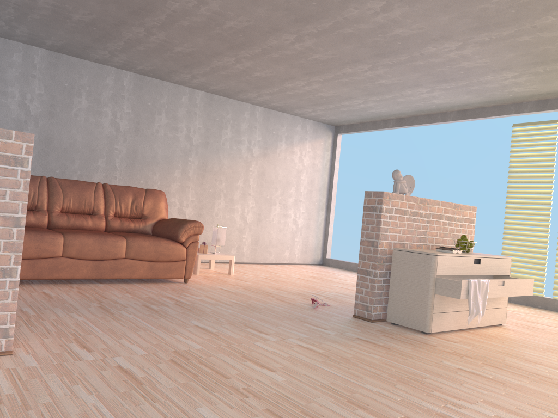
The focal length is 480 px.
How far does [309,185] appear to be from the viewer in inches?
325

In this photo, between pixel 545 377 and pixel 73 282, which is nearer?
pixel 545 377

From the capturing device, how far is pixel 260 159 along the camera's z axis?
7.60 m

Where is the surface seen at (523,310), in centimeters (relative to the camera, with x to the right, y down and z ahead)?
(270, 112, 533)

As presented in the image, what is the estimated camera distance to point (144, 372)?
7.28 feet

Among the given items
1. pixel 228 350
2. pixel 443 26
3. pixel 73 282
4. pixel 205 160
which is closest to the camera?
pixel 228 350

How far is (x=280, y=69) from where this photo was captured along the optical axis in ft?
18.3

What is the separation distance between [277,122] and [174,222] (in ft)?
10.6

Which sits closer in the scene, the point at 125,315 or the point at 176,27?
the point at 125,315

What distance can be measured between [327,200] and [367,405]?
6550 mm

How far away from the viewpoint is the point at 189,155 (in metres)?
6.85

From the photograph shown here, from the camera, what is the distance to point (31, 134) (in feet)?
7.55

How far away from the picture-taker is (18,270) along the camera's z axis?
229 cm

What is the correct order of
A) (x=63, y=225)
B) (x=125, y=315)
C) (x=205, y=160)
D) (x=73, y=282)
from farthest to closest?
1. (x=205, y=160)
2. (x=63, y=225)
3. (x=73, y=282)
4. (x=125, y=315)

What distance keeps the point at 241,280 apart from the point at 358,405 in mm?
3660

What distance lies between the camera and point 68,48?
18.2 ft

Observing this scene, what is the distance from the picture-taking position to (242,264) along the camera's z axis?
7427mm

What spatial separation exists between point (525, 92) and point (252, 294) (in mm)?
3875

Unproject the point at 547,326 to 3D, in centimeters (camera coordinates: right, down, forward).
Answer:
(249, 109, 447)

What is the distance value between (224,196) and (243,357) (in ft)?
15.7

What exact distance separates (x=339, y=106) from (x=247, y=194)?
192 cm

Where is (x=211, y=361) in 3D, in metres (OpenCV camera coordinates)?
(-0.35, 0.78, 2.48)

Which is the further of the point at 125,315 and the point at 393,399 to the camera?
the point at 125,315
